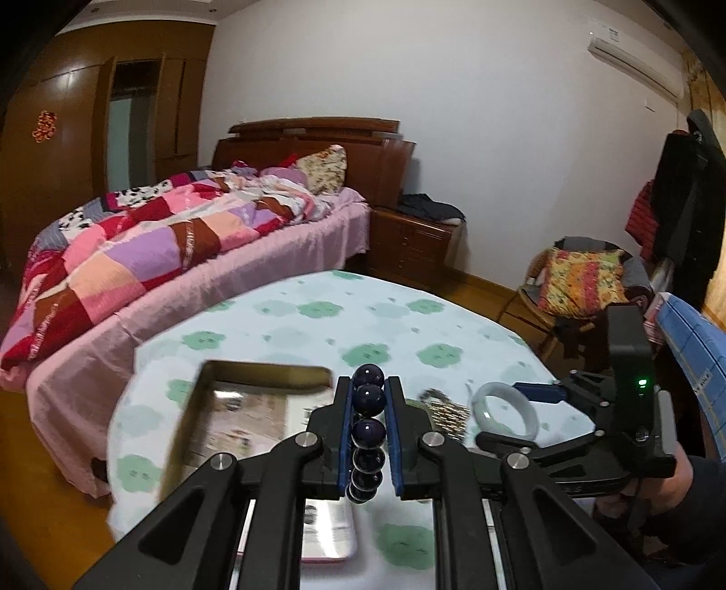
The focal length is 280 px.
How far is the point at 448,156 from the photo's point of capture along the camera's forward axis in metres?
1.636

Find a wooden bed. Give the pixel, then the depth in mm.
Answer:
(316,145), 1765 mm

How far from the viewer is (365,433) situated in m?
0.101

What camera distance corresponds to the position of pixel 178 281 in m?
0.737

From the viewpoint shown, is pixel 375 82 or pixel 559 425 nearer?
pixel 559 425

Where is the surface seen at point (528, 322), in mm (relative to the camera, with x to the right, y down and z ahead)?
(725, 40, 1097)

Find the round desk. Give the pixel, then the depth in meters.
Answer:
(386,317), 0.449 meters

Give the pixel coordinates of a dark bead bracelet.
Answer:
(368, 427)

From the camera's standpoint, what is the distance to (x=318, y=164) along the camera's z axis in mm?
1659

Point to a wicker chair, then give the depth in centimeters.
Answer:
(536, 312), 95.5 centimeters

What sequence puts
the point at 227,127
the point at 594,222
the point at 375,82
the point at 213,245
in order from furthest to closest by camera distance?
the point at 227,127 → the point at 375,82 → the point at 594,222 → the point at 213,245

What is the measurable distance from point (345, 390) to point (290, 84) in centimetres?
273.4

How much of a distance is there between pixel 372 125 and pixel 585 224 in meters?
1.624

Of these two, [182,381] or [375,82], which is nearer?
[182,381]

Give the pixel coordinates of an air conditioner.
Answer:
(635, 64)

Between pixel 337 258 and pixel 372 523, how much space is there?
1399mm

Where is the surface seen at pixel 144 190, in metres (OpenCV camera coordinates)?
(-1.615, -0.888, 1.401)

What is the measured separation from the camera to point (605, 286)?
814mm

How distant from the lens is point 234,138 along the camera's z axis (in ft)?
6.958

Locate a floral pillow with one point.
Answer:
(324, 172)

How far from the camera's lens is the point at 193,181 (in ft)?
5.524

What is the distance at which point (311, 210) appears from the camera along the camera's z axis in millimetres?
1325

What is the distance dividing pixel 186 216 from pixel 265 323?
85.4cm
